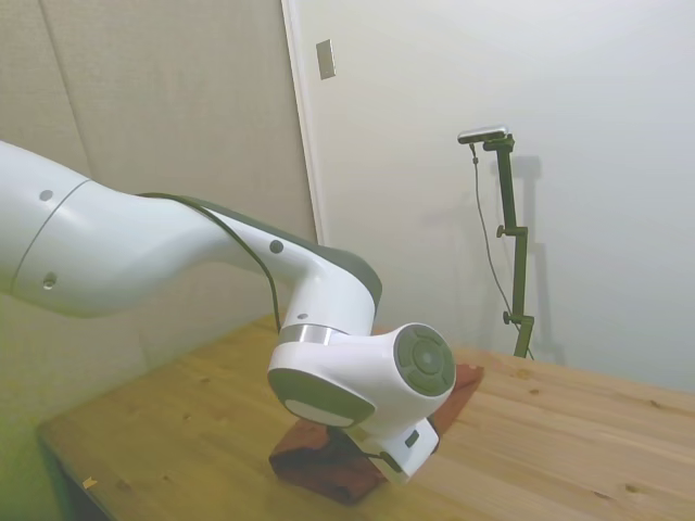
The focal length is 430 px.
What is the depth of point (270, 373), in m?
0.411
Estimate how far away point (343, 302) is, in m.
0.434
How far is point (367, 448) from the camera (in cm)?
55.6
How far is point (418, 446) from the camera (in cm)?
49.4
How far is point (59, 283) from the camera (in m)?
0.313
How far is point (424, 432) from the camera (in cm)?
50.4
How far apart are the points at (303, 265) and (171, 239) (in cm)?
14.2
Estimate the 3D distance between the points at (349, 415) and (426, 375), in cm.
8.3
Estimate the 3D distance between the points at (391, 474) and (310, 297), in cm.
27.4
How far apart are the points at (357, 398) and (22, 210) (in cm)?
30.6
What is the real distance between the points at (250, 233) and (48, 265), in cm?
17.0
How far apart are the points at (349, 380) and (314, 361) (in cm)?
3.6
